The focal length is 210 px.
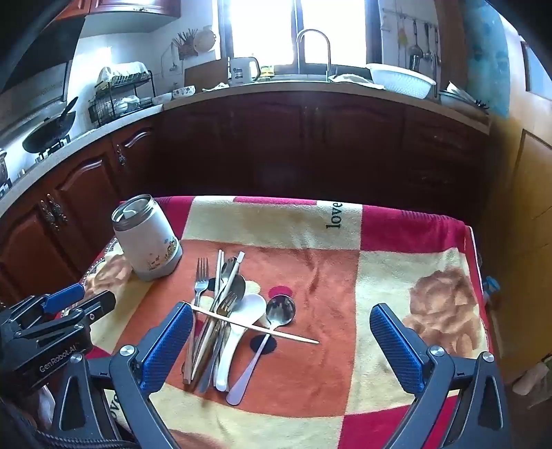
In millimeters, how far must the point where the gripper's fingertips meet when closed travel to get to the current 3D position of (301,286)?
190

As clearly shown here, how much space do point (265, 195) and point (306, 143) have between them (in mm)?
381

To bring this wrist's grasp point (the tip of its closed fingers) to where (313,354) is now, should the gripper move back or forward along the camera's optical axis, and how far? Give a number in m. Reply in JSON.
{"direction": "forward", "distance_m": 0.106}

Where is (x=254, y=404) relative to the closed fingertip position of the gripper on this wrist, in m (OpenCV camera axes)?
(-0.028, 0.143, 0.063)

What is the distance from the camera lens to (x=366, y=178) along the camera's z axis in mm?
940

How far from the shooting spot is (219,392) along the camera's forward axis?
0.660 feet

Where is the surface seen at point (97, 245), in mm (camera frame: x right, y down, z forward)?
(-793, 1, 684)

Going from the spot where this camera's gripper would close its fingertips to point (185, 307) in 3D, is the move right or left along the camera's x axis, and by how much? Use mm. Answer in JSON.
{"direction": "left", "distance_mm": 51}

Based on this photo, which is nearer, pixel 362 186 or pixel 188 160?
pixel 362 186

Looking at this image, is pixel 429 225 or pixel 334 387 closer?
pixel 334 387

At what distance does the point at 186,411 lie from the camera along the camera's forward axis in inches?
7.05

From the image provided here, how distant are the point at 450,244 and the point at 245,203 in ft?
1.333

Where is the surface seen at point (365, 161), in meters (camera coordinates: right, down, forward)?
(0.409, -0.393, 0.888)

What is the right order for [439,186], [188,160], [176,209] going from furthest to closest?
1. [188,160]
2. [439,186]
3. [176,209]

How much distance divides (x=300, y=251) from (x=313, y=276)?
0.053 m

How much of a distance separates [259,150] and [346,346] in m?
0.976

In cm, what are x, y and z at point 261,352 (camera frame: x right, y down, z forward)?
(-2.1, 13.3, 24.3)

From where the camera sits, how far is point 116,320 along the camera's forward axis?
0.267 meters

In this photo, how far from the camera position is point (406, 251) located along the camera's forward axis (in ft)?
1.067

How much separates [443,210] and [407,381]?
1.207 metres

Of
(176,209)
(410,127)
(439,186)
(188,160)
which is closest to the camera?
(176,209)

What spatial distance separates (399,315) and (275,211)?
27.4 cm

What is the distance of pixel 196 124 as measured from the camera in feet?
3.085

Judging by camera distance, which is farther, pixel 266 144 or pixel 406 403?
pixel 266 144

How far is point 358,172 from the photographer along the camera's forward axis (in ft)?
3.066

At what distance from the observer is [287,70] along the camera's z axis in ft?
3.649

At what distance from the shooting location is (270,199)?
0.399 metres
